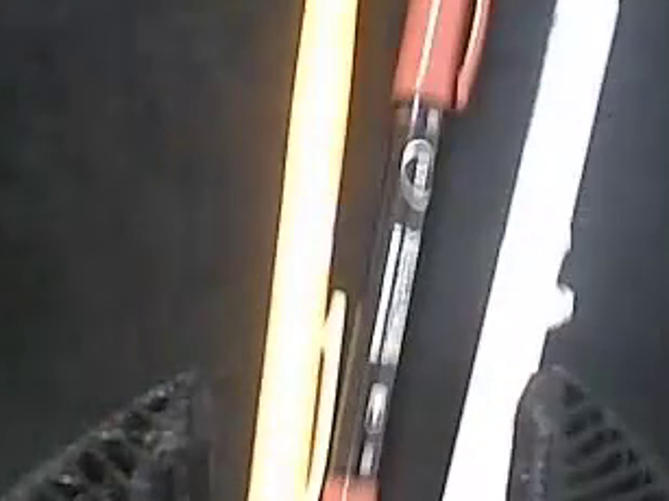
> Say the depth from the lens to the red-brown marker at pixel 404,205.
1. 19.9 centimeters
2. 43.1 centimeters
1
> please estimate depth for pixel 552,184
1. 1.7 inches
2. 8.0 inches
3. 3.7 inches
2
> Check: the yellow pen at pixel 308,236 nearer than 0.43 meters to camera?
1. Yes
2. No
1
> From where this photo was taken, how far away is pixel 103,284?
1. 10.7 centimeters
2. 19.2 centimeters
2
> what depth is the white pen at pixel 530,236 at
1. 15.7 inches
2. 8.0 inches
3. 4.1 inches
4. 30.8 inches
2
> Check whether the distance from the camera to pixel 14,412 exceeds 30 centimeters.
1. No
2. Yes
1
